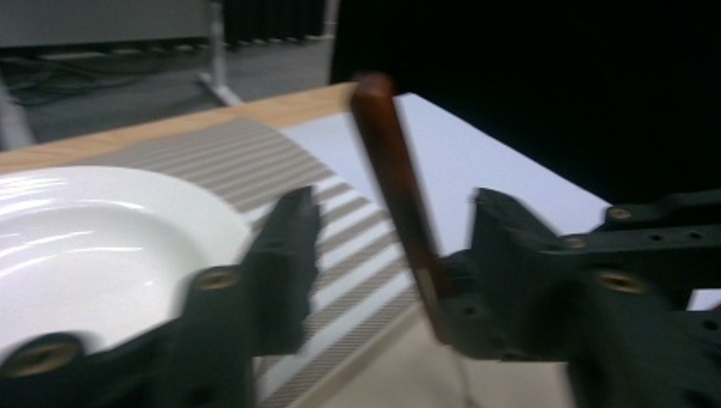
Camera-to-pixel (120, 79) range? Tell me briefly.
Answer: 1.64 meters from the camera.
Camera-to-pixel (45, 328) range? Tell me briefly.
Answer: 0.19 meters from the camera.
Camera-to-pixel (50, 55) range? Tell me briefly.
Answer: 1.62 meters from the camera.
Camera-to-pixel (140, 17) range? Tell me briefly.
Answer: 1.36 meters from the camera.
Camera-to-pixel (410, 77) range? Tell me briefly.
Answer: 1.16 meters from the camera.
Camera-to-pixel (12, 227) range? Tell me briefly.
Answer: 0.21 meters from the camera.
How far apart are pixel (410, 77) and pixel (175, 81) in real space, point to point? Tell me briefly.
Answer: Around 1.19 meters, point to point.
